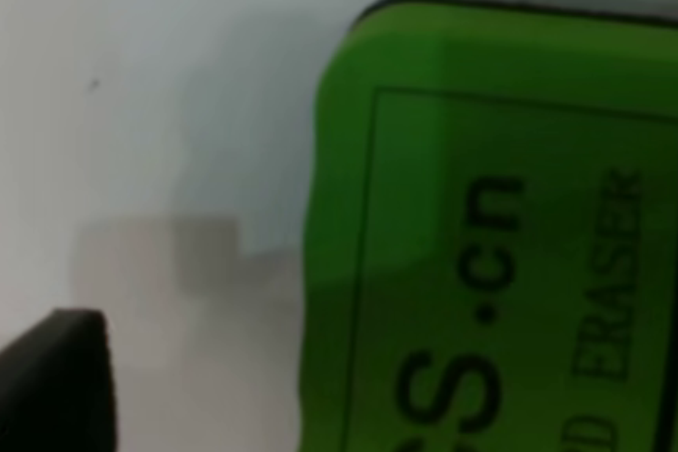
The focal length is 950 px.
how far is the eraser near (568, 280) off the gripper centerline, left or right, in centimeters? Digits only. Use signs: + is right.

1.7

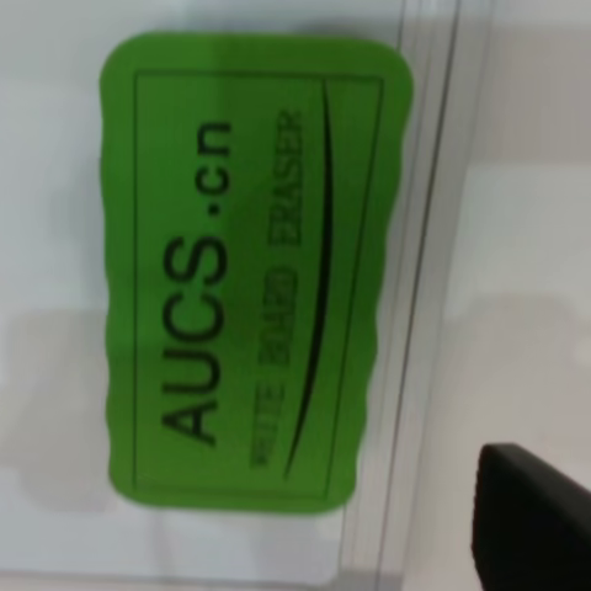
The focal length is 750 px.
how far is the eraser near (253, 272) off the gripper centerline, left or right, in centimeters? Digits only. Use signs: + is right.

1.1

